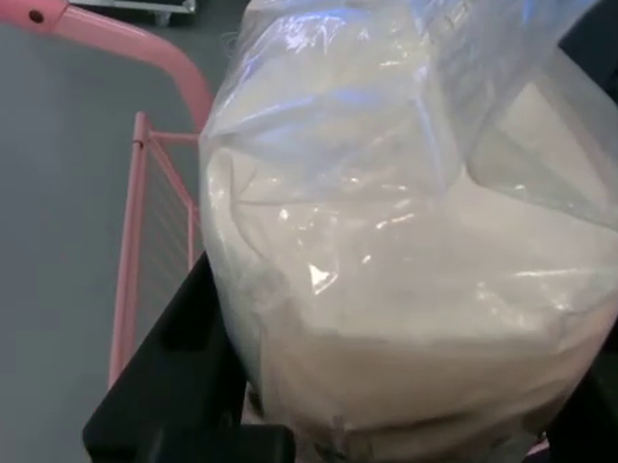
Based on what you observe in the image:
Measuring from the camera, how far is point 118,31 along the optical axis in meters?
0.412

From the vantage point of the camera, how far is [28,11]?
1.299ft

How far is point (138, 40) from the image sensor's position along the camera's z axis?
1.368 ft

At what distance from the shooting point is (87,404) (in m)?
1.048
